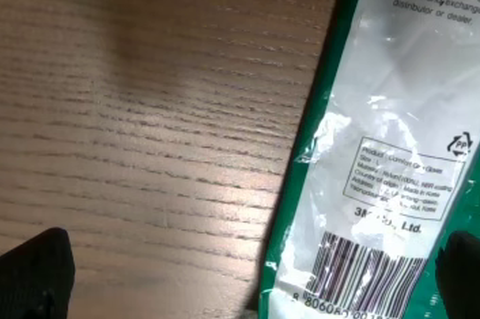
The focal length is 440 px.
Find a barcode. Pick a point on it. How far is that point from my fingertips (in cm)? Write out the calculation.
Where the fingertips would meet: pixel (248, 254), depth ≈ 9.5 cm
Barcode: pixel (363, 281), depth ≈ 15.8 cm
Forward = object depth - fingertip depth = 15.8 - 9.5 = 6.3 cm
Right of the fingertips ≈ 4.1 cm
Down from the fingertips ≈ 3.2 cm
Distance = √(forward² + right² + down²) = √(6.3² + 4.1² + 3.2²) = 8.2 cm
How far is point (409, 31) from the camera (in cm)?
12.8
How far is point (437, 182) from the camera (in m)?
0.143
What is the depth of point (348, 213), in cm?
15.1
